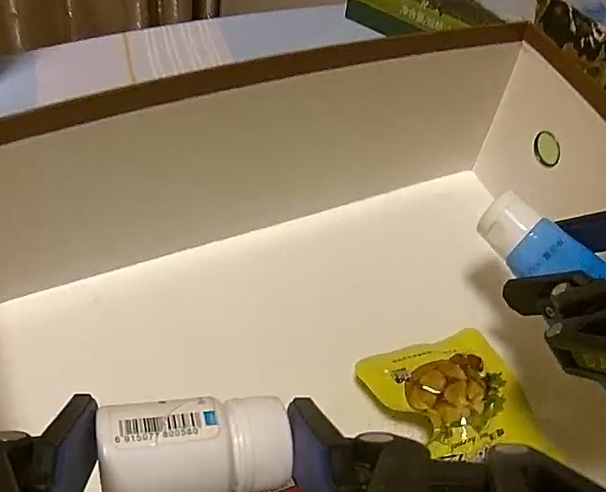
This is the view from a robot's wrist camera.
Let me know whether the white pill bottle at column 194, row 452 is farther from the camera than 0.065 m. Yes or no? yes
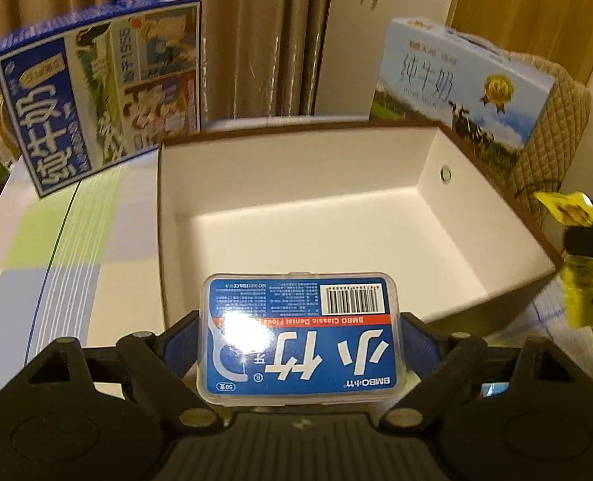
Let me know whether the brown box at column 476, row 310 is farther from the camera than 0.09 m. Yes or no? yes
